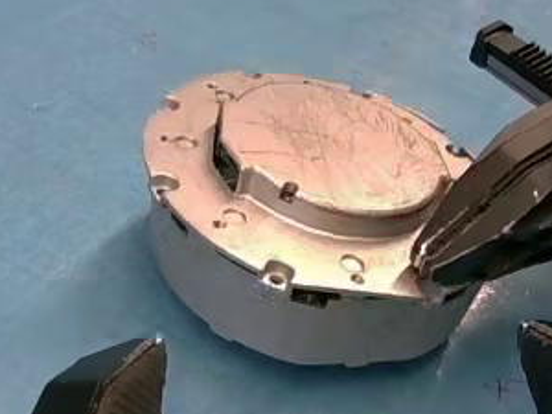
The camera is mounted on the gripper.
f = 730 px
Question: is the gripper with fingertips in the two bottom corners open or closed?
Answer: it's open.

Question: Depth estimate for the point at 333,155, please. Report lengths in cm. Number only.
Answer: 18.1

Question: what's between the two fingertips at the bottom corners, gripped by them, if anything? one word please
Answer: nothing

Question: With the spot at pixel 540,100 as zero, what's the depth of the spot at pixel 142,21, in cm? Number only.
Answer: 9.7

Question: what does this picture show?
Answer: a round silvery metal housing sits on a blue surface, with dark robot gripper fingers around it and one pressed up against its right side.

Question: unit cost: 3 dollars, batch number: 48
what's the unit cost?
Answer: the unit cost is 3 dollars.

